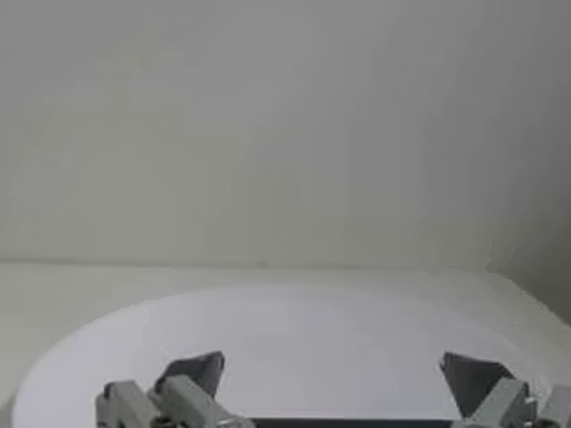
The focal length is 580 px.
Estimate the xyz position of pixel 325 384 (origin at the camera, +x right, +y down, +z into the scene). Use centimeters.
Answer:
(2.8, 11.7, 39.1)

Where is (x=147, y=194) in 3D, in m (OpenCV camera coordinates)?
(-0.154, -0.021, 0.653)

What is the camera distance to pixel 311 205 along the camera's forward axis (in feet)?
2.164

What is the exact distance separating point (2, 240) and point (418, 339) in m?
0.480

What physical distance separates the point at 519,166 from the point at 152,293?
1.412 ft

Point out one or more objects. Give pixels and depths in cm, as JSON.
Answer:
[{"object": "bare plate", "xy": [266, 323], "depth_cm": 47.3}]

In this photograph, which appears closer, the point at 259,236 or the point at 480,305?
the point at 480,305

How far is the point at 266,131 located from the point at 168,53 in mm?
132

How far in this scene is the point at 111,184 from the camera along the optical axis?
65.0cm

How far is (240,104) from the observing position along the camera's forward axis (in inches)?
24.91

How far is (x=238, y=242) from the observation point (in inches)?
26.28

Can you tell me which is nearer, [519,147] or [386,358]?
[386,358]

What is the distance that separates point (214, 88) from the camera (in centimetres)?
62.9

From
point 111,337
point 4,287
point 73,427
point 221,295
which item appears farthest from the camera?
point 4,287

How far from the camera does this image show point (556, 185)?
662 mm

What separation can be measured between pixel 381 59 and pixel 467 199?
19.0 cm

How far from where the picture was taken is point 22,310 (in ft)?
1.730

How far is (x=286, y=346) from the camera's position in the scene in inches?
17.50
